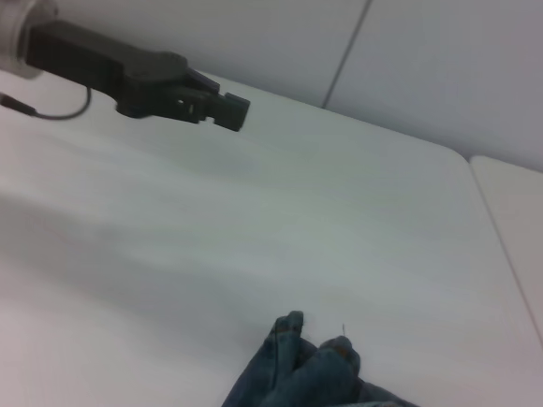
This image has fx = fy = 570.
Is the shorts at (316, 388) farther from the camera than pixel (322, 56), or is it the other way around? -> Pixel (322, 56)
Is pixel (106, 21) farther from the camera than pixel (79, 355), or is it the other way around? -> Pixel (106, 21)
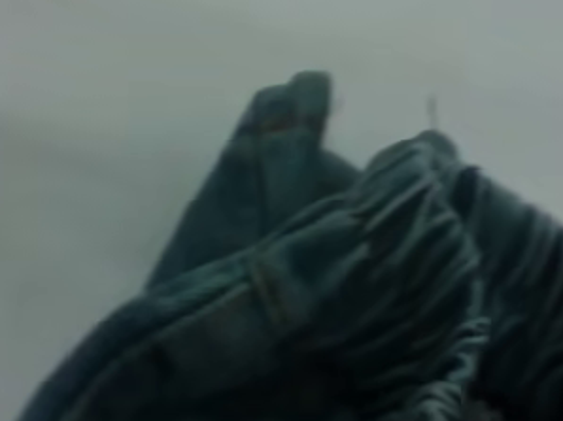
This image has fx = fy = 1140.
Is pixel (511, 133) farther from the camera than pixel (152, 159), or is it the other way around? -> Pixel (511, 133)
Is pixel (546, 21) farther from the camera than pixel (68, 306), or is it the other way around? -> Pixel (546, 21)
